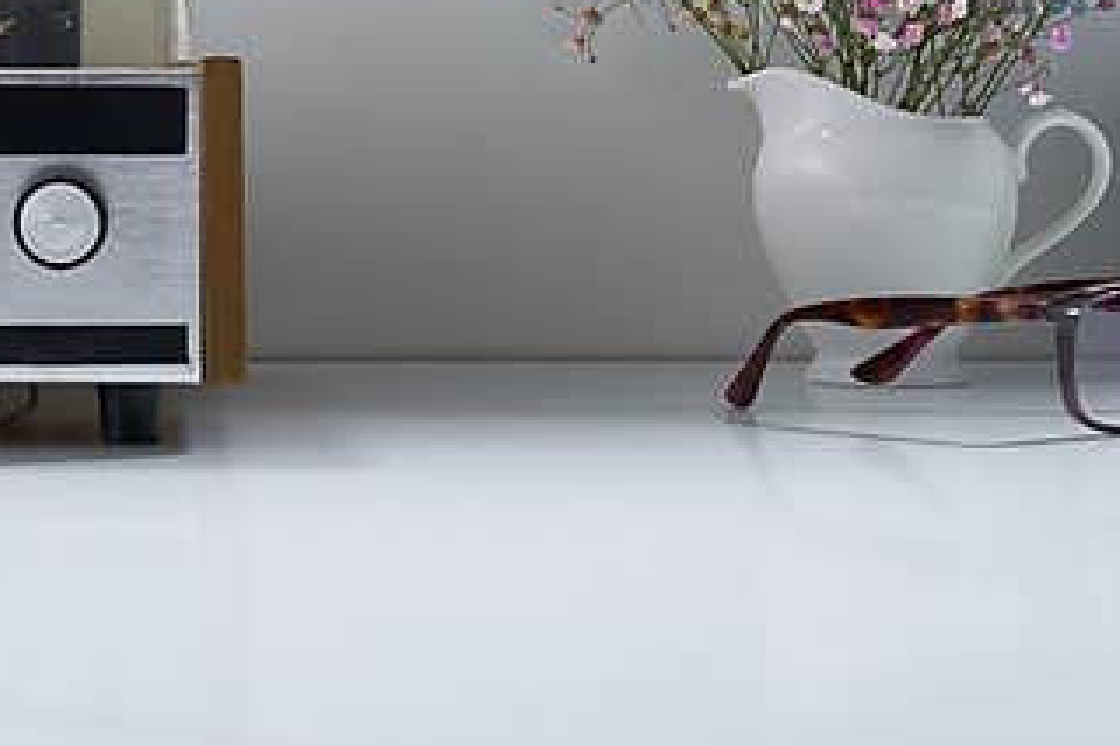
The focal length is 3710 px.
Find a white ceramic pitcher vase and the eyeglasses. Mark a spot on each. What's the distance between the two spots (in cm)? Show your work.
White ceramic pitcher vase: at (894, 204), depth ≈ 108.5 cm
Eyeglasses: at (1107, 341), depth ≈ 108.8 cm
Difference across the image ≈ 7.5 cm
Depth difference = 108.8 - 108.5 = 0.3 cm
Straight-line distance = √(difference across the image² + depth difference²) = √(7.5² + 0.3²) = 7.5 cm
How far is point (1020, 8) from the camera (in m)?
1.127
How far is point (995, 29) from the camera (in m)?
1.138
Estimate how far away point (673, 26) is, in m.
1.188
